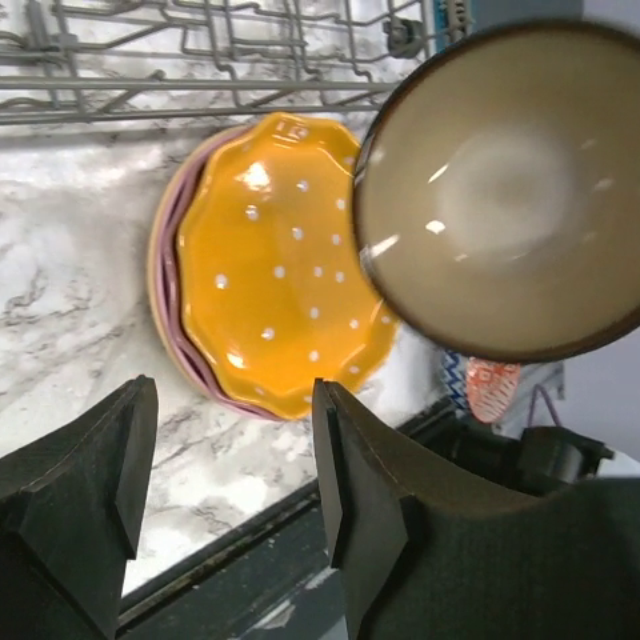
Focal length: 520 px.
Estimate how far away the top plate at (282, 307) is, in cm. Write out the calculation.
True size ≈ 18.2 cm
Opposite edges: (248, 133), (308, 410)
Size in the image = √((308 - 248)² + (410 - 133)²) = 283 px
Distance = focal length × true size / size in the image = 520 × 18.2 / 283 = 33.4 cm
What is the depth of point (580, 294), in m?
0.18
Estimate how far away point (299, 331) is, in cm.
36.0
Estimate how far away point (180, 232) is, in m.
0.29
